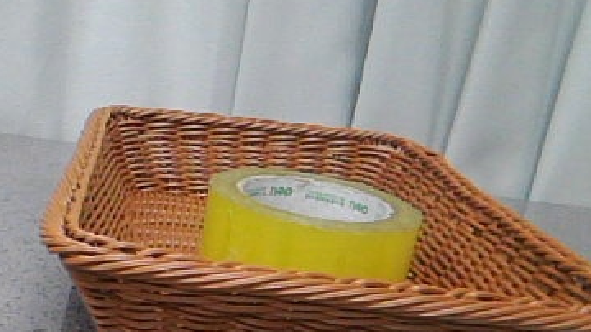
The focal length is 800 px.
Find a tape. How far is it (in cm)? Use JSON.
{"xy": [278, 217], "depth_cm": 37.6}
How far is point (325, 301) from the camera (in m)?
0.294
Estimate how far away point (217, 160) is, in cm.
60.3
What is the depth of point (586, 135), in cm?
78.3
